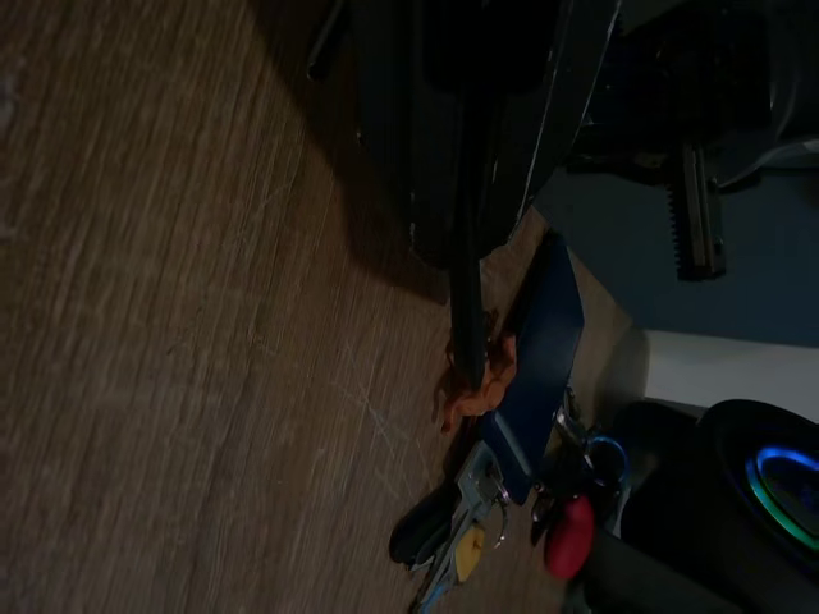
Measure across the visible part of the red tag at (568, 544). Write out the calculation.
Physical span ≈ 4.3 cm
Edges: (551, 573), (591, 506)
Apparent span = √((591 − 551)² + (573 − 506)²) = 78 px
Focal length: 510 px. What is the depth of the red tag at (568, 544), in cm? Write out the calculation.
Distance from the camera = focal length × physical span / apparent span = 510 × 4.3 / 78 = 28.1 cm
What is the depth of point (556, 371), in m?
0.24
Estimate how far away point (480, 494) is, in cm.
17.9
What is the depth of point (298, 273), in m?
0.11
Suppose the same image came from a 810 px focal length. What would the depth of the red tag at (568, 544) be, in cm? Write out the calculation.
Distance from the camera = focal length × physical span / apparent span = 810 × 4.3 / 78 = 44.7 cm
